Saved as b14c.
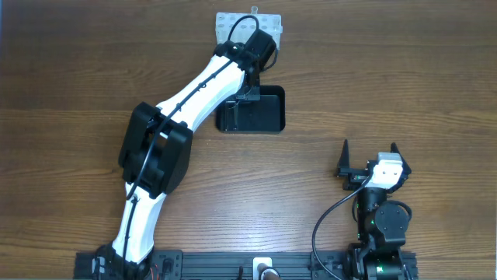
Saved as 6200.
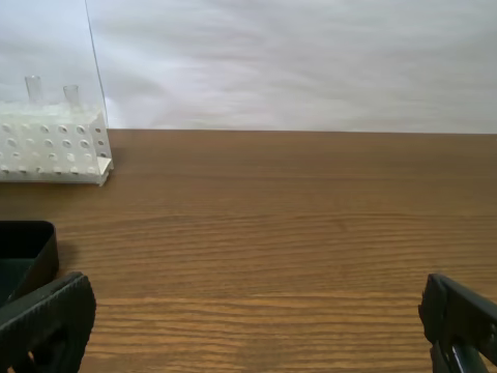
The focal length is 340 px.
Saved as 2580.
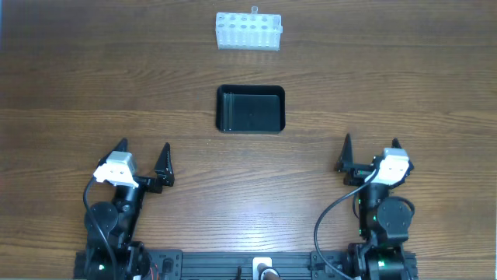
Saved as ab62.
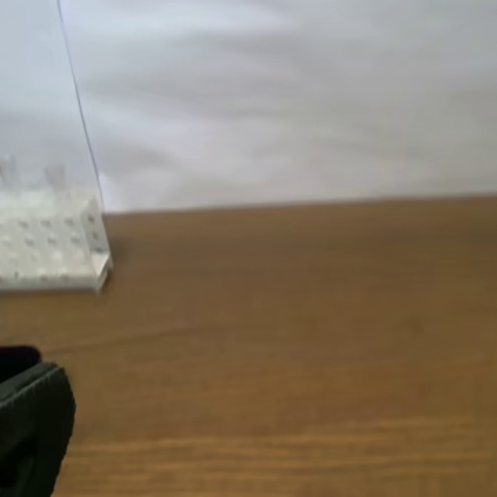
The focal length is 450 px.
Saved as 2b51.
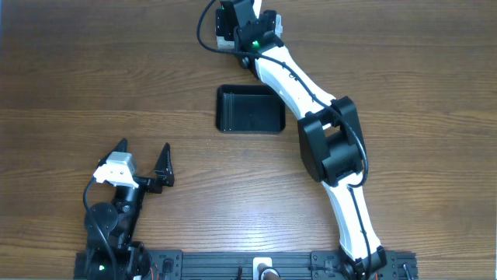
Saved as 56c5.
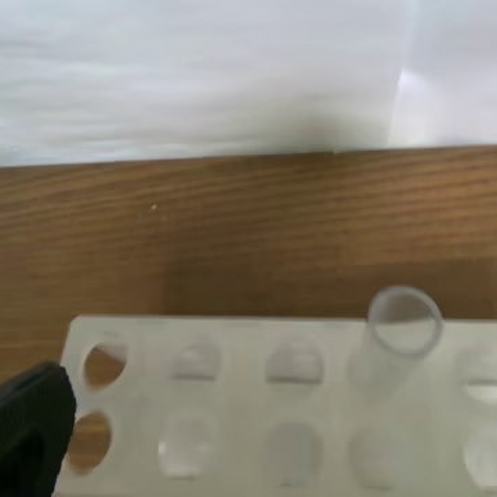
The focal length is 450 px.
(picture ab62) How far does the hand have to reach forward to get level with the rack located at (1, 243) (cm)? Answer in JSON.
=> {"result_cm": 28.2}
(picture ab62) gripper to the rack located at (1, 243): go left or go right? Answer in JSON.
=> {"result": "left"}
